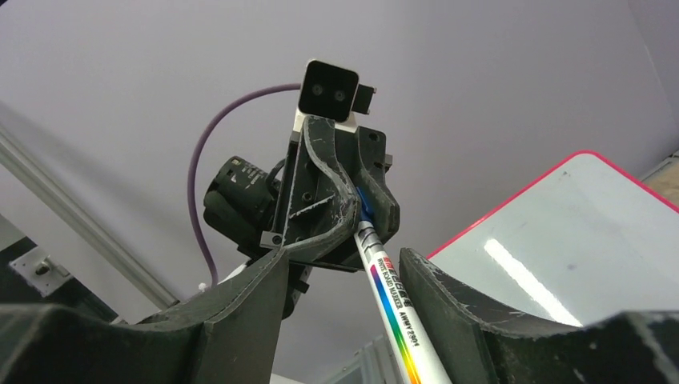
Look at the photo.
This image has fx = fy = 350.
Operator: Out of the spot at 132,362 and the spot at 583,64, which one is the farther away? Return JSON.
Robot: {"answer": "spot at 583,64"}
Operator: When you look at this picture and think about how far things are from the camera, which would you say is nearer, the spot at 496,306 or the spot at 137,58? Return JSON.
Robot: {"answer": "spot at 496,306"}
Operator: what is distance of the spot at 476,38 to the camera
[millimetres] Return JSON.
Robot: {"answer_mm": 629}
Operator: If you measured straight from the spot at 583,64 to the spot at 496,306 with a ruler, what would you get (millimetres)? Return JSON.
Robot: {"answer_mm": 759}
Operator: Depth of the spot at 237,56 from the viewer (millimetres)? Return JSON.
Robot: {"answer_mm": 604}
Operator: Report the depth value at the spot at 11,159. [millimetres] Return JSON.
Robot: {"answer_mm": 590}
